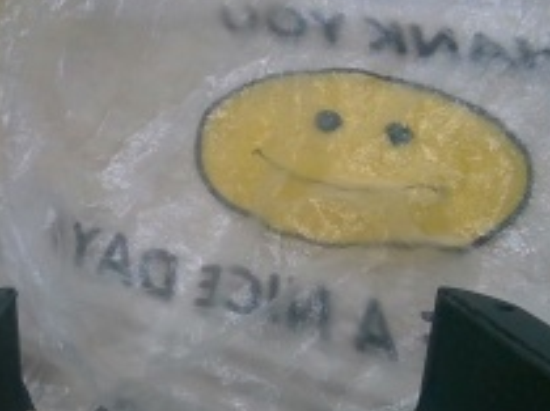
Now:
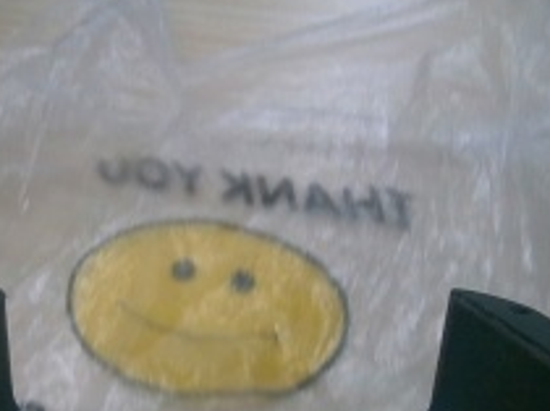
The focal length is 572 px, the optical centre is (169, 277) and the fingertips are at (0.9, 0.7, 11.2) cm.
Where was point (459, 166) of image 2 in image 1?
out of view
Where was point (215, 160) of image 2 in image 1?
[359, 8]
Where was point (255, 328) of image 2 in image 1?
[417, 182]
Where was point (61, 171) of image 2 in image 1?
[180, 18]
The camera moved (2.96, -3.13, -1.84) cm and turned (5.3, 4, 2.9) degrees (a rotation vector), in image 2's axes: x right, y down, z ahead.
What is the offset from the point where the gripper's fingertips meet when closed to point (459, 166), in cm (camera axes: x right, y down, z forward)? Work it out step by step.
Same point in image 1: out of view, so can't triangulate
Depth by eye ~ 21.1 cm
Right of the camera = (x - centre x) * depth / focal length = (459 - 169) * 21.1 / 572 = 10.7 cm
Down from the camera = (y - centre y) * depth / focal length = (166 - 277) * 21.1 / 572 = -4.1 cm
Offset = (right, down, depth) - fingertips = (10.7, -4.1, 21.1) - (0.9, 0.7, 11.2) = (9.8, -4.8, 9.9) cm
Would the fingertips close on that exact spot? no
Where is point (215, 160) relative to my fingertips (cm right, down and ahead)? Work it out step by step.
Same point in image 1: (359, 8)
Lens distortion: small
With the camera's turn undone = (359, 8) rotated by (-5.3, -4, -2.9) degrees = (298, 67)
Parallax in y = 67 - 160 = -93 px
Pixels from centre = 67 - 277 = -210 px
Depth = (focal length * move down - pixels from centre * move ahead) / parallax = (572 * (-3.13) - (-210) * (-1.84)) / (-93) = (-1790.36 - 386.4) / (-93) = -2176.76 / (-93) = 23.4 cm
Right of the camera = (x - centre x) * depth / focal length = (215 - 169) * 23.4 / 572 = 1.9 cm
Down from the camera = (y - centre y) * depth / focal length = (160 - 277) * 23.4 / 572 = -4.8 cm
Offset = (right, down, depth) - fingertips = (1.9, -4.8, 23.4) - (0.9, 0.7, 11.2) = (1.0, -5.5, 12.2) cm
Would the fingertips close on that exact spot? no
